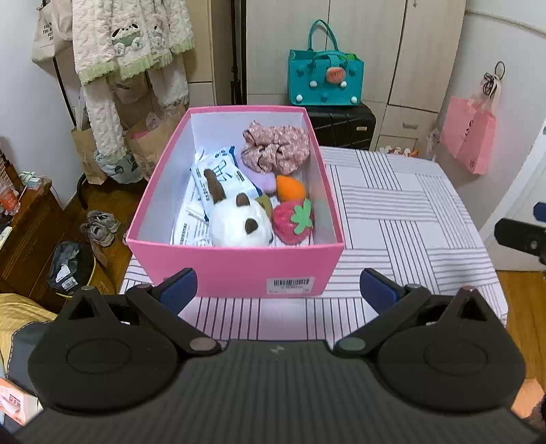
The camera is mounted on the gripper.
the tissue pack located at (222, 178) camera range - 37 centimetres
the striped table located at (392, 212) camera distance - 40 centimetres
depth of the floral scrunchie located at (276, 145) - 37 centimetres
